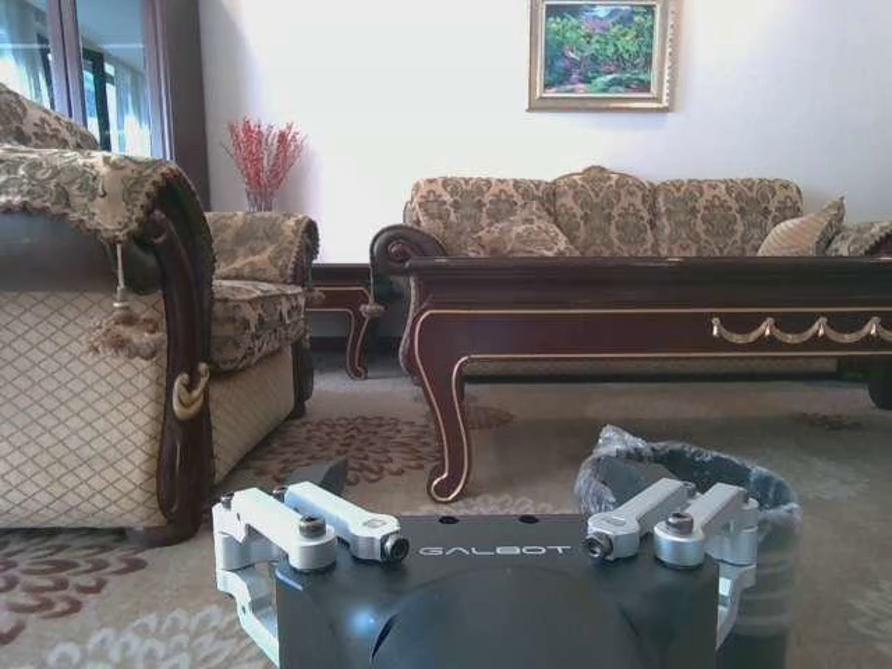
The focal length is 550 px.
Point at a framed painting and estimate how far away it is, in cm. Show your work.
Location: (602, 55)
Endpoints: (531, 55), (673, 55)
Size in pixels = 673 - 531 = 142 px
Actual size ≈ 77.7 cm
Depth = focal length × actual size / size in pixels = 550 × 77.7 / 142 = 301.0 cm
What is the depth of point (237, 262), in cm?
162.4
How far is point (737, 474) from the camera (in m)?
0.654
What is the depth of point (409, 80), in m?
3.010
